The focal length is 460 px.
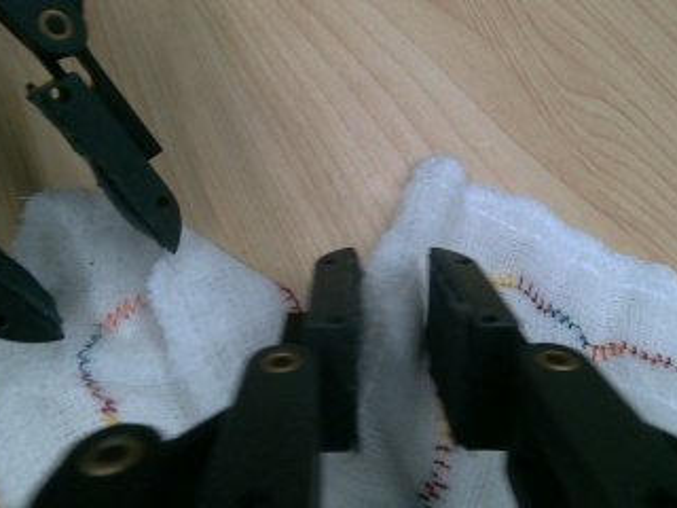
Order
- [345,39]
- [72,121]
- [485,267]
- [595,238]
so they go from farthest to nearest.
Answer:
[345,39]
[595,238]
[485,267]
[72,121]

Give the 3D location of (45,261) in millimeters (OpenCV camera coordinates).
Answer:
(-60, 2, 96)

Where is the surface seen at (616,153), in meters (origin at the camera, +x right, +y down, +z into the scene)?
(0.090, -0.033, 0.145)

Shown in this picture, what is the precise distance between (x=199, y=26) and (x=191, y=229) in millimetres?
72

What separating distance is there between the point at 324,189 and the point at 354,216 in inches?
0.47

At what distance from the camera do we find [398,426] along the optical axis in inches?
3.44

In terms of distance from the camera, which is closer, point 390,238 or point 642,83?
point 390,238

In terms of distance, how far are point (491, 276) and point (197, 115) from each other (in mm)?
96

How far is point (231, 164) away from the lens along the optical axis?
5.22 inches

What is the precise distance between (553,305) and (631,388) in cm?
2.3

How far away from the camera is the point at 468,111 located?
0.147 metres

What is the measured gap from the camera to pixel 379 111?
144 mm

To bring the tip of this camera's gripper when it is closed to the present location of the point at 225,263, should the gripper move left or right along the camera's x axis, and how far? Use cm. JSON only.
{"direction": "left", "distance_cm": 3.7}

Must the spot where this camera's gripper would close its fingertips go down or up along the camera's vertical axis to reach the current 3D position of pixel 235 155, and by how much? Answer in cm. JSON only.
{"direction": "up", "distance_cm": 3.5}

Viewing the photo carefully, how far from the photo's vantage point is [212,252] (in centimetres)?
10.8

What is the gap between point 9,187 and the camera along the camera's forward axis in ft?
0.409

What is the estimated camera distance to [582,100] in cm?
15.2

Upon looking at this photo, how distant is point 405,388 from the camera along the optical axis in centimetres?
8.9

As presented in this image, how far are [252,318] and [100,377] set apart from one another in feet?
0.101

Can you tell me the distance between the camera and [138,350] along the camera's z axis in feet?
0.299

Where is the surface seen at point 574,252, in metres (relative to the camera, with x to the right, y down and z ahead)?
(0.057, 0.000, 0.109)

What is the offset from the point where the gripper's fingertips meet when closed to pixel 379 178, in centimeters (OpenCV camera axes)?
(-0.1, -2.8, 2.3)

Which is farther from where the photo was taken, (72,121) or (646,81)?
(646,81)

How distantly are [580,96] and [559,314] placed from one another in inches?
3.56

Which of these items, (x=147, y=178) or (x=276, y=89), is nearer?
(x=147, y=178)

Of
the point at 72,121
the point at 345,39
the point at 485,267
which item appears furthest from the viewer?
the point at 345,39

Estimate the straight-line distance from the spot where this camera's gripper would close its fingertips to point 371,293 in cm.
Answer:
2.1
